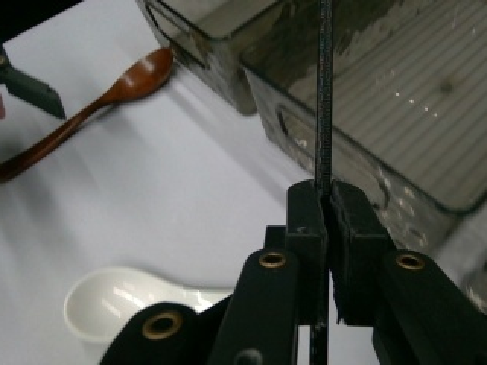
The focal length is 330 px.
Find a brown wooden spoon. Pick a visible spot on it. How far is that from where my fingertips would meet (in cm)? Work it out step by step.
Where the fingertips would meet: pixel (315, 201), depth ~ 11.2 cm
Brown wooden spoon: pixel (146, 75), depth ~ 29.9 cm
Forward = object depth - fingertip depth = 29.9 - 11.2 = 18.7 cm
Right of the fingertips ~ -13.8 cm
Down from the fingertips ~ -10.4 cm
Straight-line distance = sqrt(forward**2 + right**2 + down**2) = sqrt(18.7**2 + (-13.8)**2 + (-10.4)**2) = 25.5 cm
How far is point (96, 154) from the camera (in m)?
0.28
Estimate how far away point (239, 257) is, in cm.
21.6
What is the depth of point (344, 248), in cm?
7.4
